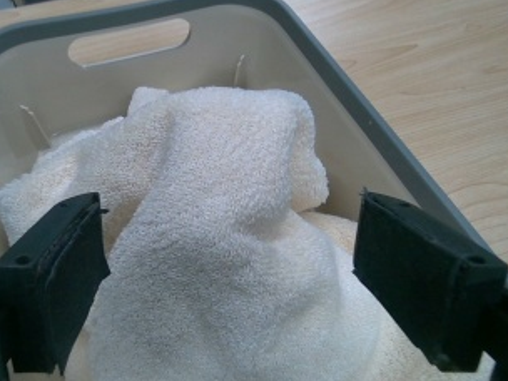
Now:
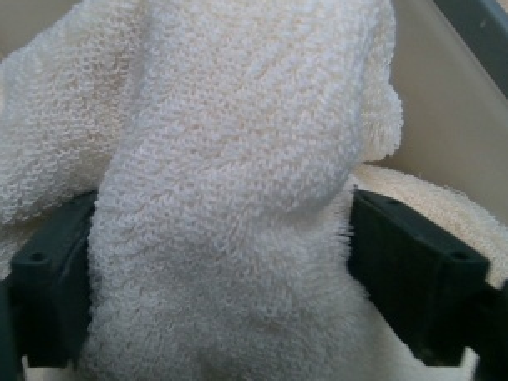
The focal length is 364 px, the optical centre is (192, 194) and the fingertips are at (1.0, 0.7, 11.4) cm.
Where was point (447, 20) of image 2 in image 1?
[351, 120]
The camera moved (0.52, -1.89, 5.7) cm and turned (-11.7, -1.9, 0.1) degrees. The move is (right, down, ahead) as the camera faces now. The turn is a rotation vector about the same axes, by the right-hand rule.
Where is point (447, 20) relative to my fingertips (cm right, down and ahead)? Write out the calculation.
Same point in image 1: (351, 120)
Lens distortion: small
Corrected for the turn = (351, 120) rotated by (11.7, 1.9, -0.1) degrees = (377, 36)
Shift in x = 377 - 447 = -70 px
Pixels from centre = 377 - 192 = 185 px
Depth = (focal length · move right - pixels from centre · move ahead) / shift = (364 · 0.52 - 185 · 5.7) / (-70) = (189.28 - 1054.5) / (-70) = -865.22 / (-70) = 12.4 cm
Right of the camera = (x - centre x) · depth / focal length = (447 - 192) · 12.4 / 364 = 8.7 cm
Down from the camera = (y - centre y) · depth / focal length = (20 - 194) · 12.4 / 364 = -5.9 cm
Offset = (right, down, depth) - fingertips = (8.7, -5.9, 12.4) - (1.0, 0.7, 11.4) = (7.7, -6.6, 1.0) cm
If I closed now, would that point be between the fingertips? no
